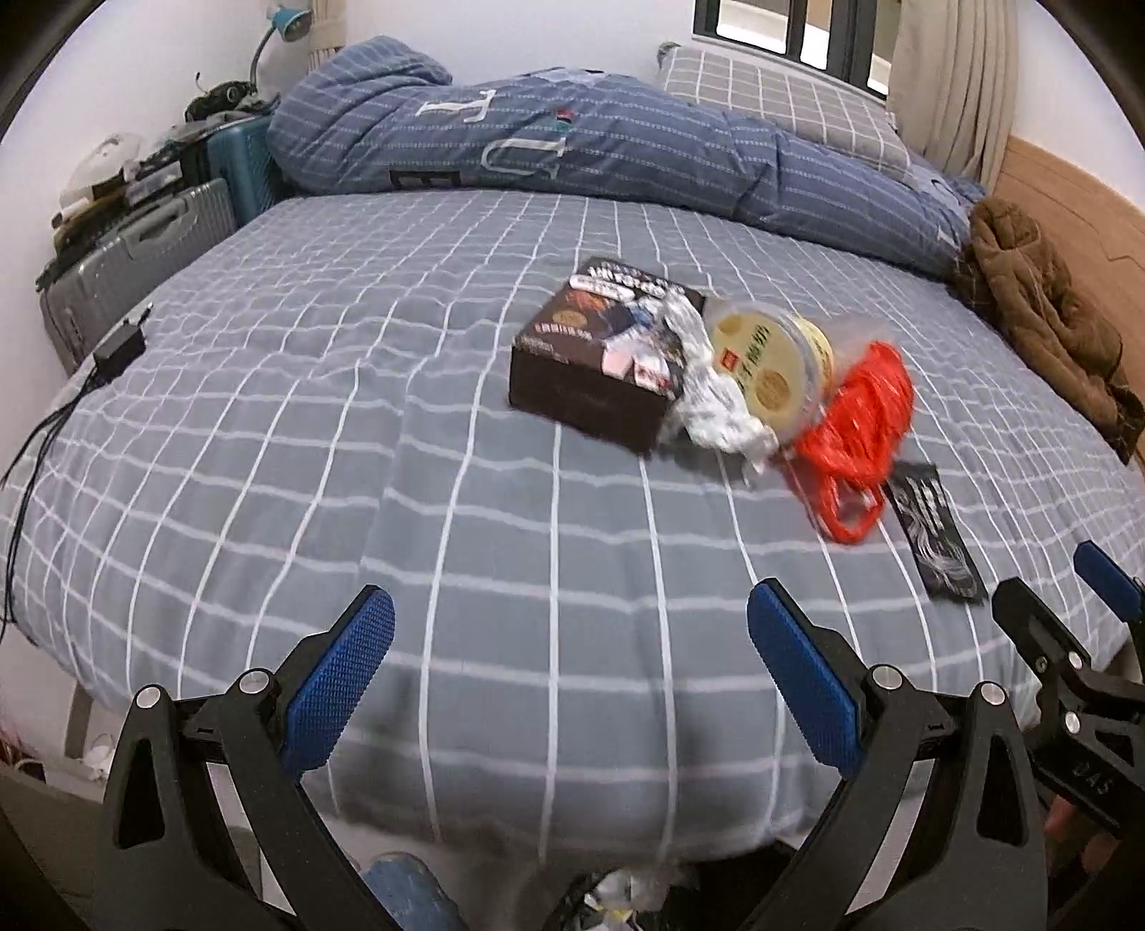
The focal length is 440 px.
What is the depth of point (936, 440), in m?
0.284
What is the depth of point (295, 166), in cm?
65.9
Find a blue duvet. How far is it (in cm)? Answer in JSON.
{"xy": [379, 117], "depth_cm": 63.0}
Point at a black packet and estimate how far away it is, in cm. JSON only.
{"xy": [916, 493], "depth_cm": 23.2}
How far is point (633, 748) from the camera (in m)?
0.143
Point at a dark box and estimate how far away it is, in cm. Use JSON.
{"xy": [598, 363], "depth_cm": 22.3}
